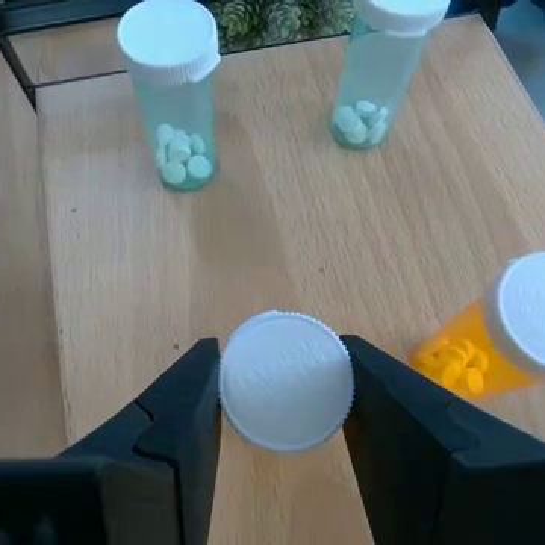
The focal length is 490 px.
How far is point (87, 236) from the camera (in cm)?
17.2
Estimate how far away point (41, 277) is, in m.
0.326
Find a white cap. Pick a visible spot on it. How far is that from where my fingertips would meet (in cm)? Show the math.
Where the fingertips would meet: pixel (284, 356), depth ≈ 10.9 cm
White cap: pixel (168, 28), depth ≈ 12.9 cm
Forward = object depth − fingertip depth = 12.9 − 10.9 = 2.0 cm
Right of the fingertips ≈ -2.9 cm
Down from the fingertips ≈ -8.3 cm
Distance = √(forward² + right² + down²) = √(2.0² + (-2.9)² + (-8.3)²) = 9.0 cm
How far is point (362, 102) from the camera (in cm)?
17.1
